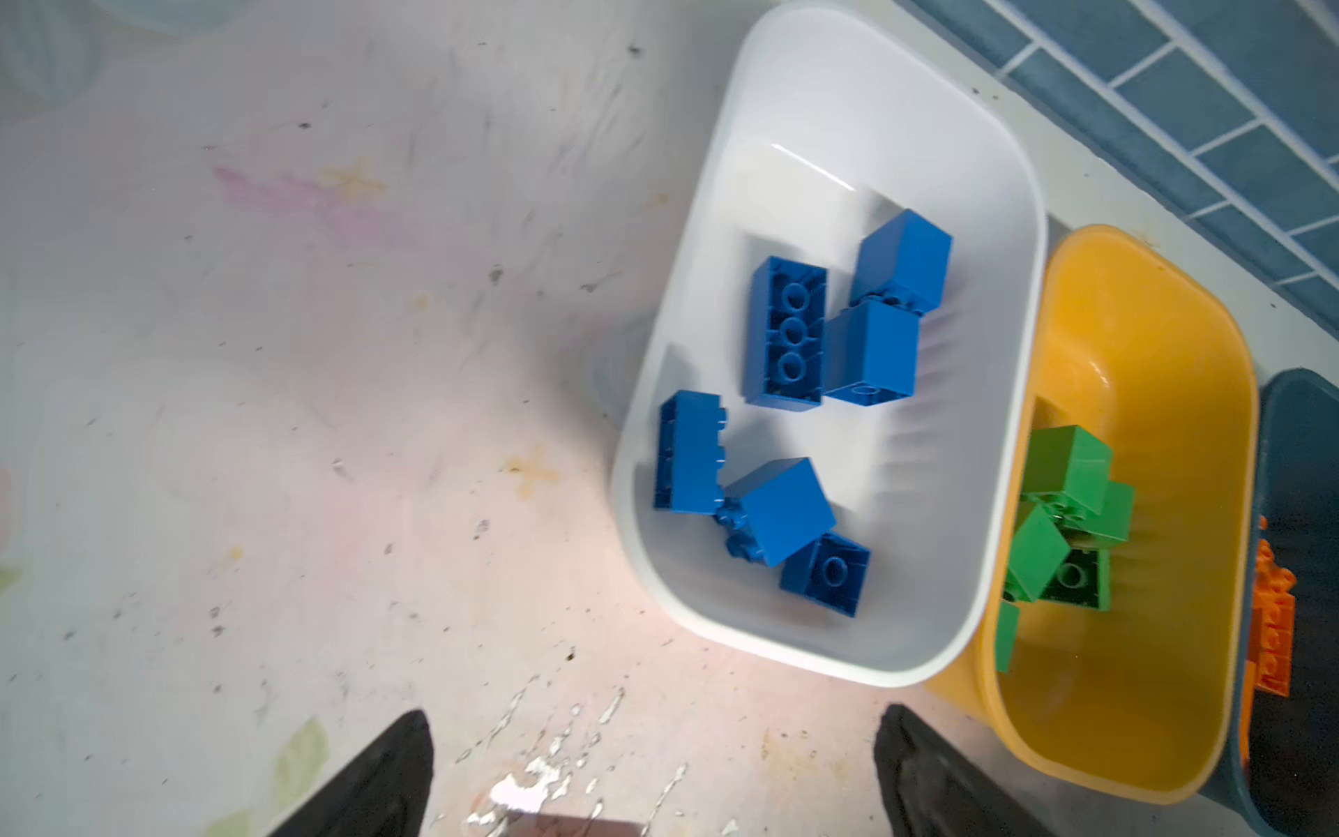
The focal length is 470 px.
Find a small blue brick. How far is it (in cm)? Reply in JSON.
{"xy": [690, 455], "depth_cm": 19.4}
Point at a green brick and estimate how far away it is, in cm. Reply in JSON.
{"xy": [1067, 472], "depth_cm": 25.2}
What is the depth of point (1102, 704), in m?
0.26
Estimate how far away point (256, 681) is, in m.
0.17
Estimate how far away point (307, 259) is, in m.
0.19
